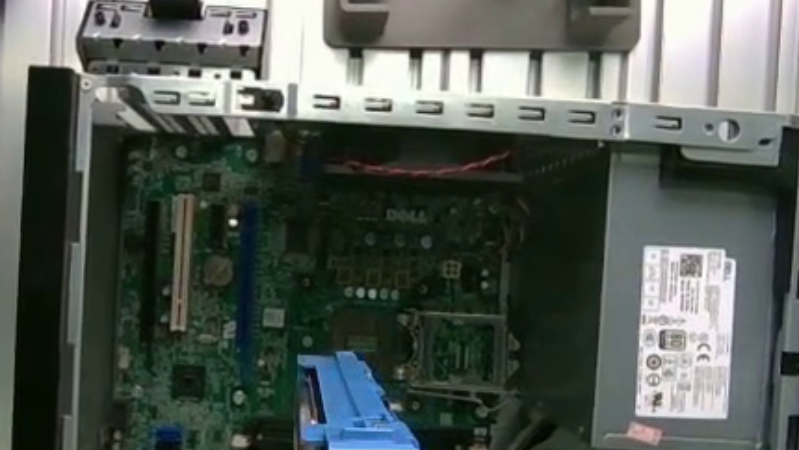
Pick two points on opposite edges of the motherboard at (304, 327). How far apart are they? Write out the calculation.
True span ≈ 24.6 cm
Edge pixels: (118, 319), (510, 336)
Span in pixels = √((510 - 118)² + (336 - 319)²) = 392 px
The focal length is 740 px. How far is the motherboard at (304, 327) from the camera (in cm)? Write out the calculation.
Depth = focal length × true span / span in pixels = 740 × 24.6 / 392 = 46.4 cm
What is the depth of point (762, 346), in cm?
32.9
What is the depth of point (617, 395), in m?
0.33
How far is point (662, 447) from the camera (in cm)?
33.1
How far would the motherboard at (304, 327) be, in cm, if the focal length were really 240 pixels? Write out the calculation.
Depth = focal length × true span / span in pixels = 240 × 24.6 / 392 = 15.1 cm
